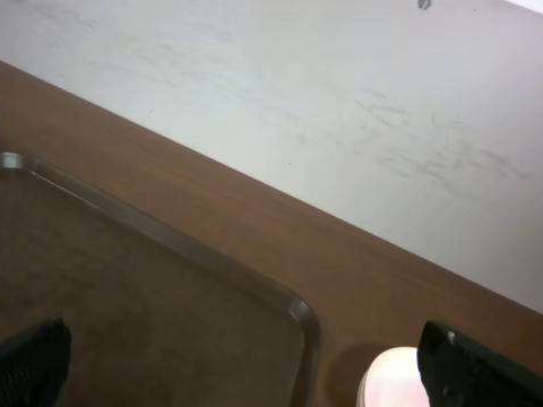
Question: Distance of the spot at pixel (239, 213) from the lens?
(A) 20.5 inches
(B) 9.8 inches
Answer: (A)

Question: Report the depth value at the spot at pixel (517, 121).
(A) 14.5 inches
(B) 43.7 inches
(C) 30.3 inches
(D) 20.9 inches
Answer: (D)

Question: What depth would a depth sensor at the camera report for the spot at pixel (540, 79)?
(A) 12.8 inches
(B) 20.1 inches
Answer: (B)

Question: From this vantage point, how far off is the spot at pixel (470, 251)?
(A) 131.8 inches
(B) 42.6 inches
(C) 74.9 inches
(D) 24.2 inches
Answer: (D)

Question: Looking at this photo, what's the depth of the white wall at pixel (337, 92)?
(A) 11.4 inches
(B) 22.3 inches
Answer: (B)

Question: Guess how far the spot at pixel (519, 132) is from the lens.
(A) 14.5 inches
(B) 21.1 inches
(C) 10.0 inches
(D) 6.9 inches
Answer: (B)

